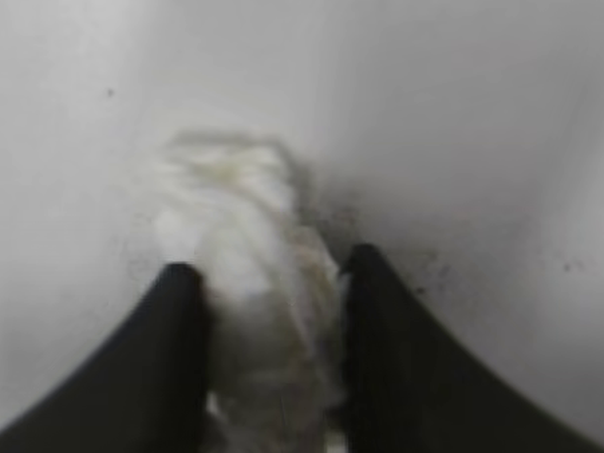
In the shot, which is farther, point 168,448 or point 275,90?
point 275,90

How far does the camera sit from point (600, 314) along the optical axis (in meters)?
0.13

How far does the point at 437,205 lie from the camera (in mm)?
119

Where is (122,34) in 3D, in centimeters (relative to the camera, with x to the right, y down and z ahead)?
(-3.0, -3.2, 10.5)

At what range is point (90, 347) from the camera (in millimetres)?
130

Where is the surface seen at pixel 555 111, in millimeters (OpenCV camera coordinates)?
(43, -20, 112)

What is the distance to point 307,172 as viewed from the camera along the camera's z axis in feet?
0.38

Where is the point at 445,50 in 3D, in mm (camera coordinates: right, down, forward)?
(24, -29, 107)

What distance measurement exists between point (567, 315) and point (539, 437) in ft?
0.22

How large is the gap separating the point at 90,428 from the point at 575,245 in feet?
0.30

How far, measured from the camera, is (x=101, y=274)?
0.12 m

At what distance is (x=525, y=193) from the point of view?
4.66 inches

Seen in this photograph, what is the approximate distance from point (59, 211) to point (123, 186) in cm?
1.3

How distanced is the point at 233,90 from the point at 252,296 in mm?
35

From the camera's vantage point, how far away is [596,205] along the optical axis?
11.9 centimetres

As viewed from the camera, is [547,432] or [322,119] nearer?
[547,432]

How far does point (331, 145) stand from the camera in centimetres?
11.4

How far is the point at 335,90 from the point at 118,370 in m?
0.06

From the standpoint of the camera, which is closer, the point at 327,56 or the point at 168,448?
the point at 168,448

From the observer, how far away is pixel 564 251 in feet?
0.40
